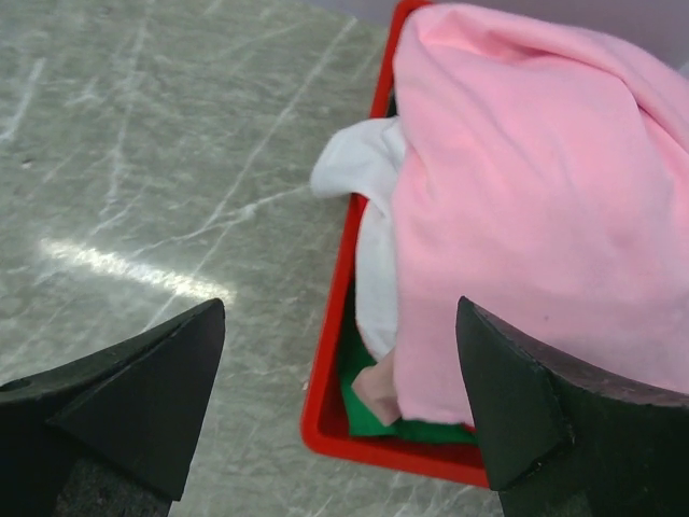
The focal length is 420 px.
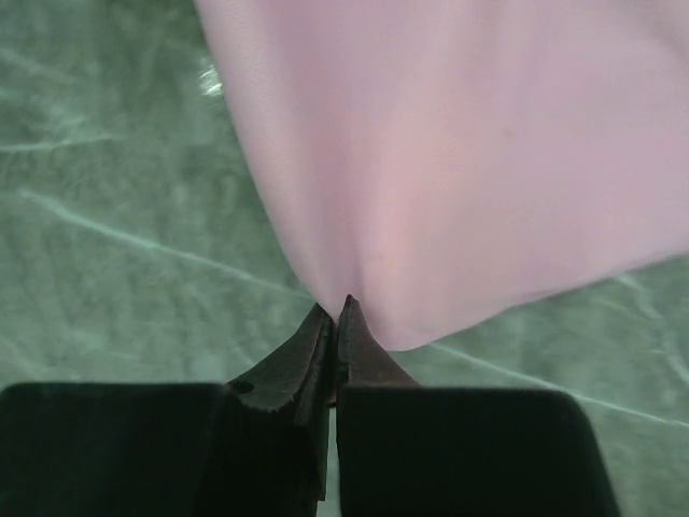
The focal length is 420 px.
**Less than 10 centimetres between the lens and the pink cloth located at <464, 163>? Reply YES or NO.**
NO

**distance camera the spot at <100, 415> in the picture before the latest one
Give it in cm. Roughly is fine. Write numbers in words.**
Eight centimetres

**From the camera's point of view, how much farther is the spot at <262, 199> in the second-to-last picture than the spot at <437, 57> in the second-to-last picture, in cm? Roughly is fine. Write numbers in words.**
Fourteen centimetres

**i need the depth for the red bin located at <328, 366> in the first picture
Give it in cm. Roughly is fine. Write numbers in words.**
Thirty-three centimetres

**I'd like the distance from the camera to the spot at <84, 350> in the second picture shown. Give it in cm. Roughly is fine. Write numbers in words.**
Nineteen centimetres

